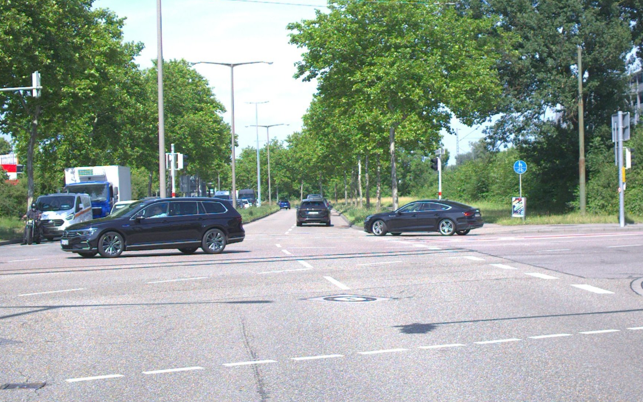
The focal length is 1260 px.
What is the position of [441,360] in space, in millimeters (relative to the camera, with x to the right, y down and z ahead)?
(1054, 1389, 11043)

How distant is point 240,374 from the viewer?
33.5 feet

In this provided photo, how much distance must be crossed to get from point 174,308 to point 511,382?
6834 millimetres

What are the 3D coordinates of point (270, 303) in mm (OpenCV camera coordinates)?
(-660, 1322, 16357)

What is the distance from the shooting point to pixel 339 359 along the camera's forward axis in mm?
11043

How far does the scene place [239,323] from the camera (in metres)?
14.0

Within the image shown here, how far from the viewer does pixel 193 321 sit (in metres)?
14.3

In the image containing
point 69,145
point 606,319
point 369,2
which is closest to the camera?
point 606,319

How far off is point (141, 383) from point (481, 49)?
49857 mm

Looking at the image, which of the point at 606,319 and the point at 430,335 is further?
the point at 606,319

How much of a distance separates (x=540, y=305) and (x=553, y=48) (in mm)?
48319

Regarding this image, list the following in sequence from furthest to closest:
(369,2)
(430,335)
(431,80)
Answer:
(369,2) > (431,80) > (430,335)

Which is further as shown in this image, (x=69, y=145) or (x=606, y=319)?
(x=69, y=145)

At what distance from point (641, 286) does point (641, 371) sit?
8887 mm

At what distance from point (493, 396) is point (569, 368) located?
5.41ft

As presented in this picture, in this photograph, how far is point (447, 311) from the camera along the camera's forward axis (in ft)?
50.3

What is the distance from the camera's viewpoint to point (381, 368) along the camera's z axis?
10.5 metres

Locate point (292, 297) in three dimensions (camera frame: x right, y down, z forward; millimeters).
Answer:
(-394, 1318, 17373)

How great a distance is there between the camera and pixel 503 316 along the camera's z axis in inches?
578

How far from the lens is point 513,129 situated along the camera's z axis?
2578 inches

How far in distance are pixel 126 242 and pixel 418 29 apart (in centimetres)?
2896

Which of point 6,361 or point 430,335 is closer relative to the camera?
point 6,361

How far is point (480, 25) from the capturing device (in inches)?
2306
